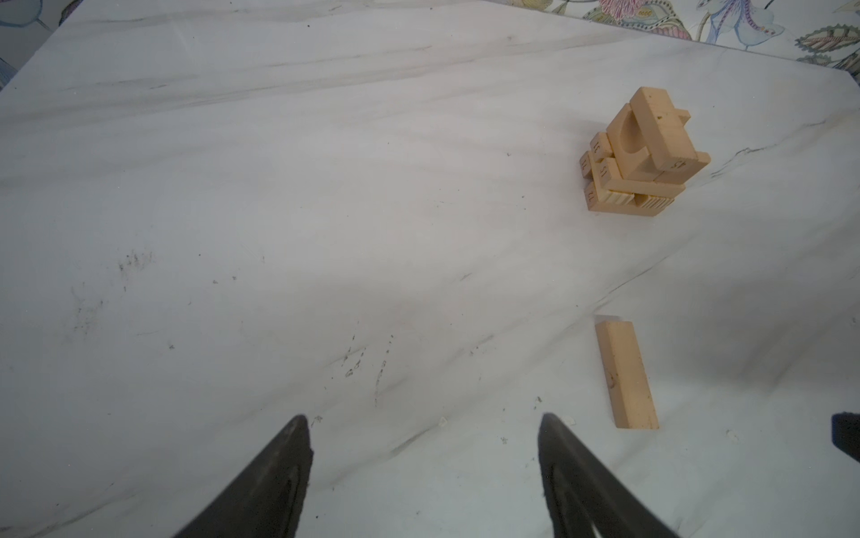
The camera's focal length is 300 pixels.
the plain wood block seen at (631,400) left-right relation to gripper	Right
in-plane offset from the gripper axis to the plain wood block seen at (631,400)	0.157 metres to the right / 0.101 metres down
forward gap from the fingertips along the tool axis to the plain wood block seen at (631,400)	0.095 metres
